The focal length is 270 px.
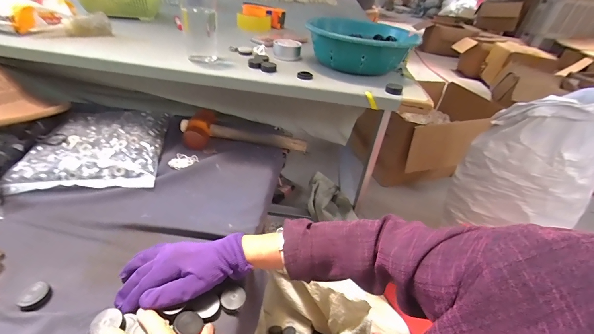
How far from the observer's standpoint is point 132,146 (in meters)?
0.564

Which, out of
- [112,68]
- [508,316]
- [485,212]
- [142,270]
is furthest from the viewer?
[485,212]

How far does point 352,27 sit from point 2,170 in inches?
31.77

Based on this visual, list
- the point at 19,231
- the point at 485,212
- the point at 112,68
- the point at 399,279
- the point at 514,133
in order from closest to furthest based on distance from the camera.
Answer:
the point at 399,279
the point at 19,231
the point at 112,68
the point at 514,133
the point at 485,212

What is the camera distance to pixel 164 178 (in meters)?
0.537

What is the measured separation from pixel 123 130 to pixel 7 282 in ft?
1.093

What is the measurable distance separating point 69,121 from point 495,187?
1.147m

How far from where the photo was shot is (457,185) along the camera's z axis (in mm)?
946

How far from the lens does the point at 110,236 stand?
429 millimetres

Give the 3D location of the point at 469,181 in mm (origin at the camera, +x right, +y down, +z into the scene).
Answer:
(563, 47, 892)

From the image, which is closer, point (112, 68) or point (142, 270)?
point (142, 270)

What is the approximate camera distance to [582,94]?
83.1 cm

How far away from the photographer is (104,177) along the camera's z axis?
0.512m

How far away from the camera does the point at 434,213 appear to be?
123.8 cm

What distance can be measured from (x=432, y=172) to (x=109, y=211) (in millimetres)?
1286

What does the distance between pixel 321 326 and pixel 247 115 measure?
1.814 feet

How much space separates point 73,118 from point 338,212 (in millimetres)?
779

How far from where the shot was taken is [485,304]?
0.674ft

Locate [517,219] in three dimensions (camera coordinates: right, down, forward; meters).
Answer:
(0.645, 0.154, 0.800)

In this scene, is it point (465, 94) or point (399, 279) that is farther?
point (465, 94)

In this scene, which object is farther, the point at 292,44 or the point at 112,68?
the point at 292,44

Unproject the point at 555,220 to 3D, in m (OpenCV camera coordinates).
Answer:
(0.726, 0.151, 0.767)

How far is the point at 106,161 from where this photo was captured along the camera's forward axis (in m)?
0.529
